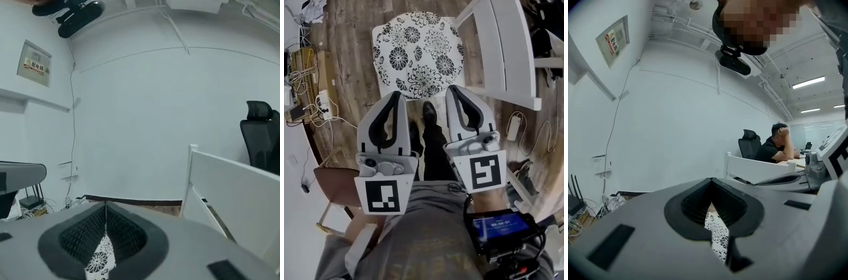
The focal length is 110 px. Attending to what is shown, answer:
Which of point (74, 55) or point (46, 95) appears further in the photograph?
point (74, 55)

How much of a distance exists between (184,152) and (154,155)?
1.120 ft

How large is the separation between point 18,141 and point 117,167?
1162 mm

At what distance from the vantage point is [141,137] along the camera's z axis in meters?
1.288

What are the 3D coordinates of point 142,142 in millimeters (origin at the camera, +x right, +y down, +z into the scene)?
(34, 33, 1286)

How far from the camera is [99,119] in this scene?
1325mm

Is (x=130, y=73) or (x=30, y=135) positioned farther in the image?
(x=130, y=73)

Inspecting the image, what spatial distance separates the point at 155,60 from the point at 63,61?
1269 millimetres

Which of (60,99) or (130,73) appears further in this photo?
(130,73)

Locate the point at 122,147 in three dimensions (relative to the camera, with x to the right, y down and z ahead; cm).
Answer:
(-20.5, 8.6, 130.6)

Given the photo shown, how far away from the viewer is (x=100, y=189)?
52.69 inches

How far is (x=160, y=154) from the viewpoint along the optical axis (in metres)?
1.274

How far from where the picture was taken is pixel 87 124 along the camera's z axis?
1.339 metres

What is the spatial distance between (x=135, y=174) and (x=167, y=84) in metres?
1.153

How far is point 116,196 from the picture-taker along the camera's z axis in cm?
132.5

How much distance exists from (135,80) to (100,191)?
1.565m

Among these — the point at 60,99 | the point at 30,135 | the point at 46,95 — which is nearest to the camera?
the point at 30,135

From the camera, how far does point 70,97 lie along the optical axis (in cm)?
125.4

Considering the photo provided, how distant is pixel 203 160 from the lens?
26.1cm

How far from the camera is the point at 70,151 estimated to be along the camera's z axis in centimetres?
120.1

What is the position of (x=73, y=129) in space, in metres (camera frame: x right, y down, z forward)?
(-0.923, -0.171, 1.313)

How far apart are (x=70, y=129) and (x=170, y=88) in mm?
1376

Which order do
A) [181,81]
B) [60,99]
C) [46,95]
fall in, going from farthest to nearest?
[181,81] > [60,99] > [46,95]
